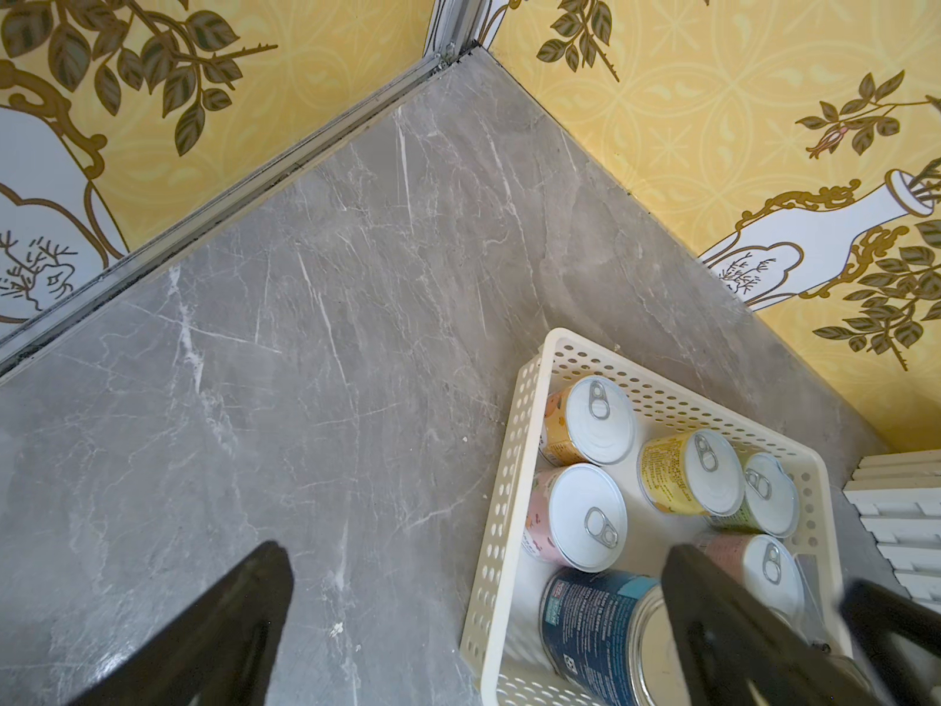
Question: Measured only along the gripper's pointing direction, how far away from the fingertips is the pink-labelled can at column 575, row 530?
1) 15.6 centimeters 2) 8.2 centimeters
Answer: 1

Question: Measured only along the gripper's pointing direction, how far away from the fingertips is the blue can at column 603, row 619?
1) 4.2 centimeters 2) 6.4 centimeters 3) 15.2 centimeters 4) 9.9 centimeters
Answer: 4

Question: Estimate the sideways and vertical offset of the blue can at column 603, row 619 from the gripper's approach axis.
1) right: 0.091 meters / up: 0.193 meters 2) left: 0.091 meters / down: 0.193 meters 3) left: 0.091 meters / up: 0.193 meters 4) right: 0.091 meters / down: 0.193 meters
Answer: 4

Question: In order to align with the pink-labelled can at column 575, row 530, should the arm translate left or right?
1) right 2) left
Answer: 1

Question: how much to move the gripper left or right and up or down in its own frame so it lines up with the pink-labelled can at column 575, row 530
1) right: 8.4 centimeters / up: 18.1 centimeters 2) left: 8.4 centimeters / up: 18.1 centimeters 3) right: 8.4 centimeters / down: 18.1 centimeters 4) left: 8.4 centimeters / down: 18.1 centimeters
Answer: 3

